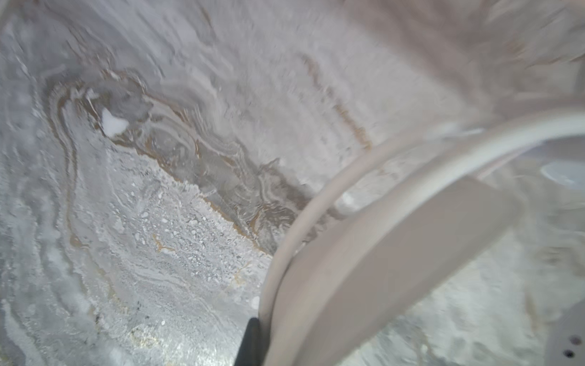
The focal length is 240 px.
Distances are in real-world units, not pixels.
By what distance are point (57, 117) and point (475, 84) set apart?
0.366 metres

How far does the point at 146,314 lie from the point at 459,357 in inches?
11.04

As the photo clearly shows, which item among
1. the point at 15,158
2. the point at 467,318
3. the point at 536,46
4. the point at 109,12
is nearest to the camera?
the point at 15,158

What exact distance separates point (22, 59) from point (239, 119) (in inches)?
6.73

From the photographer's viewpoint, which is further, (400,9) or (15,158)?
(400,9)

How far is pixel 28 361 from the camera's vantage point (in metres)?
0.155

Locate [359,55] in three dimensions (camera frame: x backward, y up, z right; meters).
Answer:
(-0.227, 0.106, 0.058)

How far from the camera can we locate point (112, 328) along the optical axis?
16.9 cm

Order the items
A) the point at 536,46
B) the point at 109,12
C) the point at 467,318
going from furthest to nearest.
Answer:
the point at 536,46 > the point at 467,318 > the point at 109,12

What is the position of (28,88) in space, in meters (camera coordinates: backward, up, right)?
(-0.166, 0.069, -0.204)

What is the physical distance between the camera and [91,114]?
175 mm

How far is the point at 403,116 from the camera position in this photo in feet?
0.766

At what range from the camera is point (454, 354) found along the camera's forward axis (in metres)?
0.232

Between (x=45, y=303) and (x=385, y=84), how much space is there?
0.328 m

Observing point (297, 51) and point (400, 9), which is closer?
point (297, 51)

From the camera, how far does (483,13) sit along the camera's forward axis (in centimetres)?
25.7

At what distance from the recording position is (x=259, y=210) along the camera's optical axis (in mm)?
200

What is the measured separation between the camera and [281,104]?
209mm

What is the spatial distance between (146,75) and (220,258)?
0.500ft

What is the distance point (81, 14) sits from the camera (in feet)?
0.583

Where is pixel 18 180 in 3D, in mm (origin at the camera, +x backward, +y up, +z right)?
(-161, 3, -210)

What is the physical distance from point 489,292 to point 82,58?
0.404m
